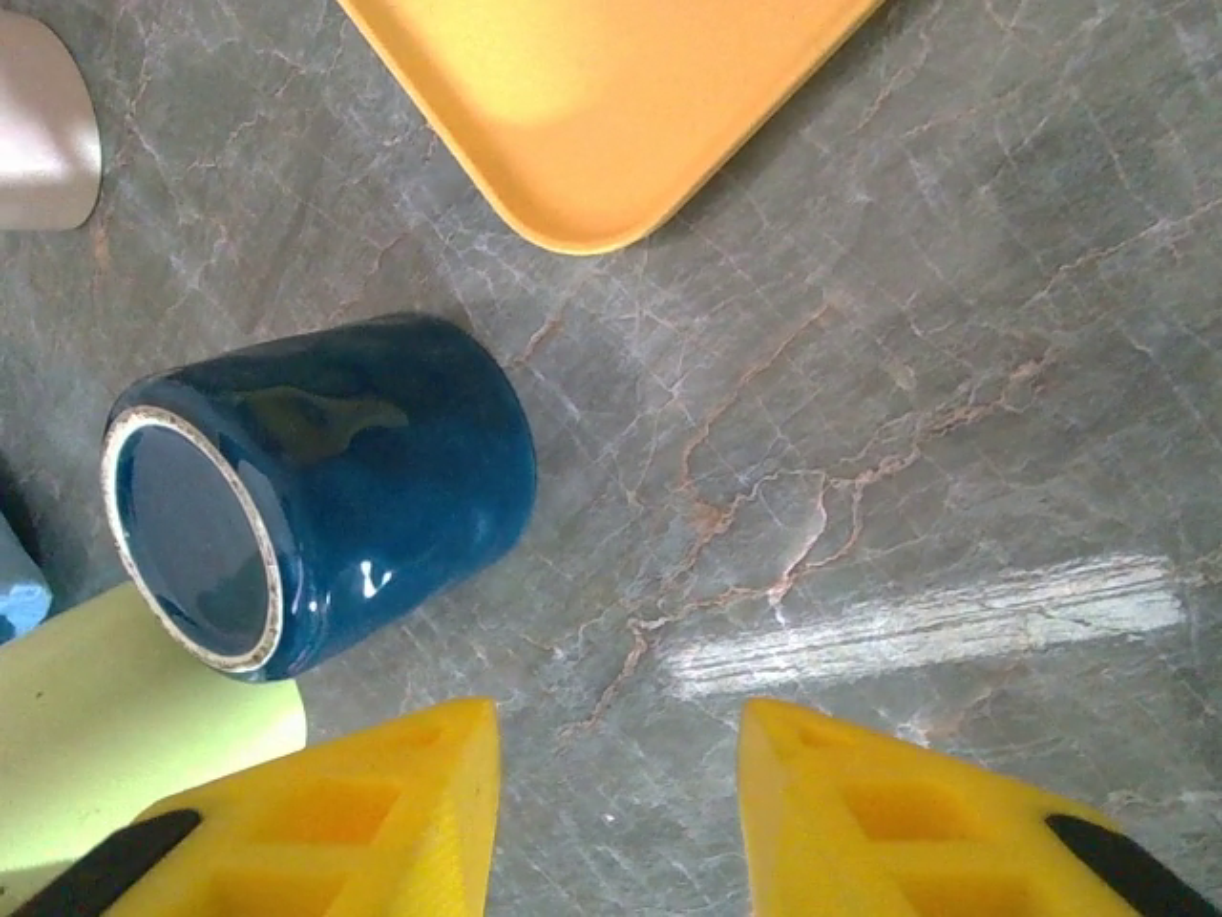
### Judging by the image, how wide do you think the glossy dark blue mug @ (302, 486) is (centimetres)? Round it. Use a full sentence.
The physical width of the glossy dark blue mug @ (302, 486) comes out to 8 centimetres.

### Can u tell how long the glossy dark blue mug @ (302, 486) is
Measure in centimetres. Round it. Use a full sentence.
In the real world, the longest dimension of the glossy dark blue mug @ (302, 486) is about 11 centimetres.

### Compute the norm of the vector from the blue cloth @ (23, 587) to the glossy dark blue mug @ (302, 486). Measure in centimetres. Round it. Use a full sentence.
From the blue cloth @ (23, 587) to the glossy dark blue mug @ (302, 486) it is 32 centimetres.

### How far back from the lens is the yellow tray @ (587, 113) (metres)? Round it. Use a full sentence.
Looking through the camera, the yellow tray @ (587, 113) is about 0.19 metres away.

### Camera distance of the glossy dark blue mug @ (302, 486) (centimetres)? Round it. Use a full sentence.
Measured from the camera, the glossy dark blue mug @ (302, 486) is 17 centimetres away.

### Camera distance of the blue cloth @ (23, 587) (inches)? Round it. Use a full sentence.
Along the camera's viewing axis, the blue cloth @ (23, 587) is 15 inches out.

